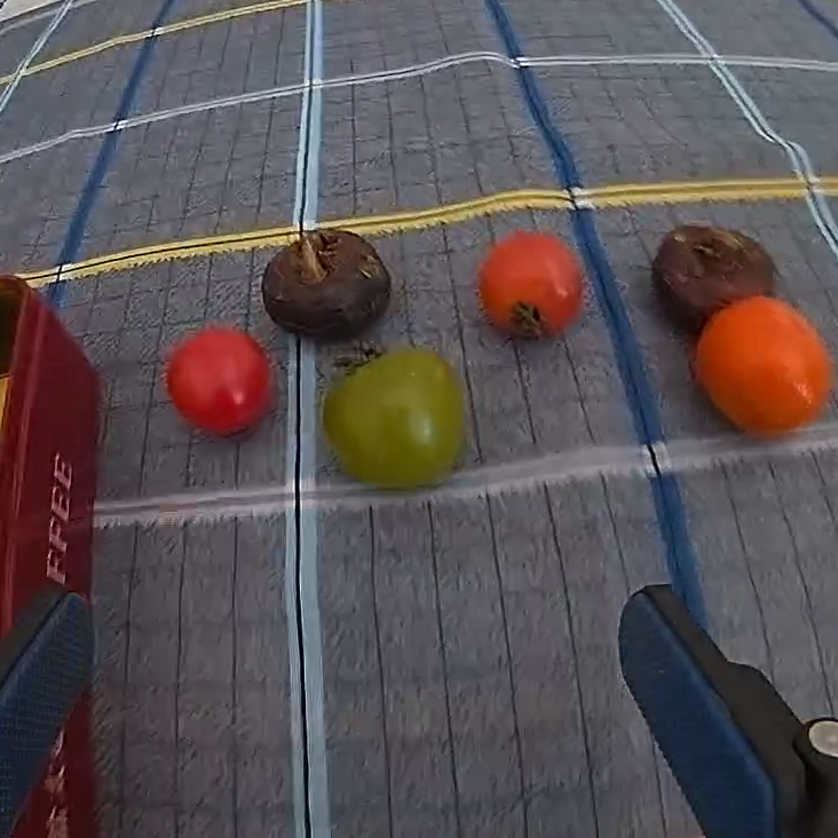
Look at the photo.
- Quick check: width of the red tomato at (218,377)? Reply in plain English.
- The span of the red tomato at (218,377) from edge to edge is 3.1cm.
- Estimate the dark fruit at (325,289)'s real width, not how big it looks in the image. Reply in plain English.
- Edge to edge, the dark fruit at (325,289) spans 3.9cm.
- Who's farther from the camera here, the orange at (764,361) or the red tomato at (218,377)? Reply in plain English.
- When the orange at (764,361) and the red tomato at (218,377) are compared by camera distance, the farther is the red tomato.
